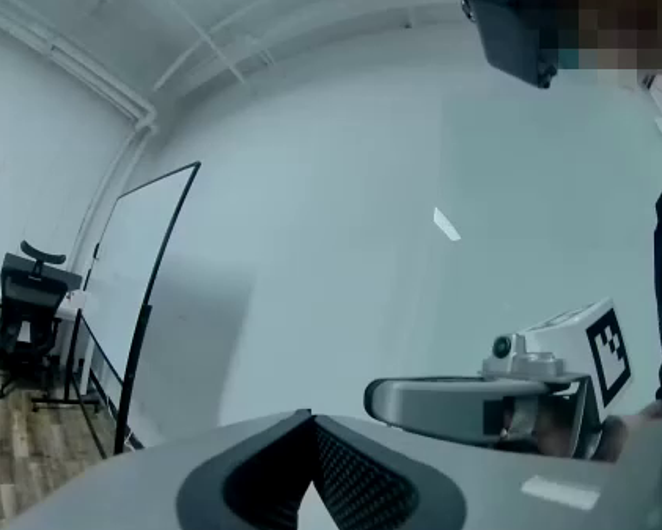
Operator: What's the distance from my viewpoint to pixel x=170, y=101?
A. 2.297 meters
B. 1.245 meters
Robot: A
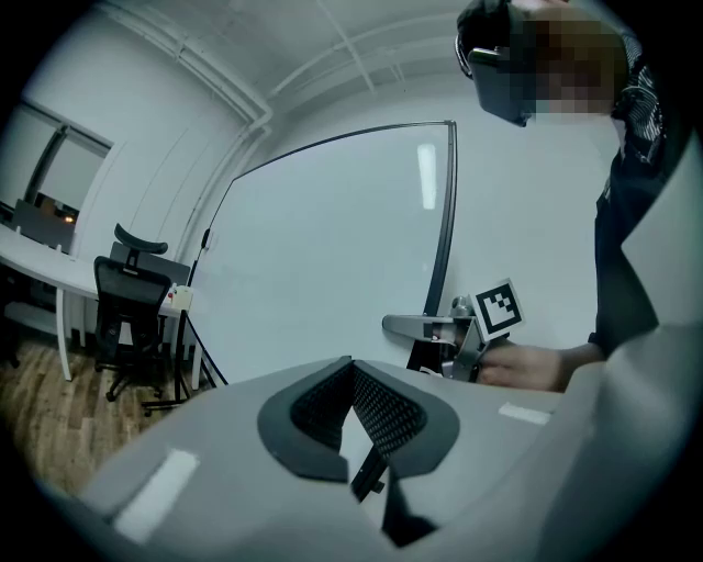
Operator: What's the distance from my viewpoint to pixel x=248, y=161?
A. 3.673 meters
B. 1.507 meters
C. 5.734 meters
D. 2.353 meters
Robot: B
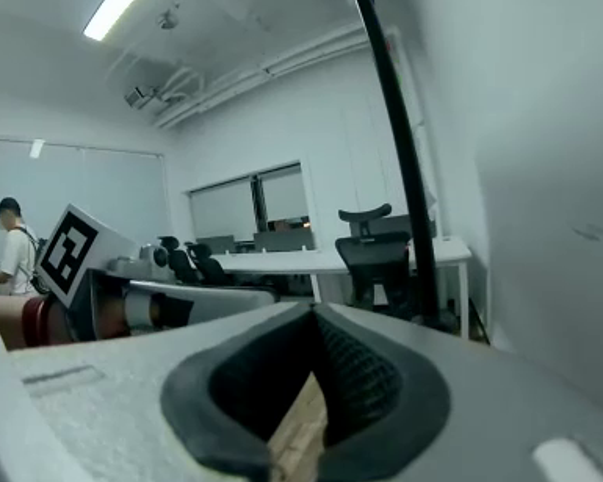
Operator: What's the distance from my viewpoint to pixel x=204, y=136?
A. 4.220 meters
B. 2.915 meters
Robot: B
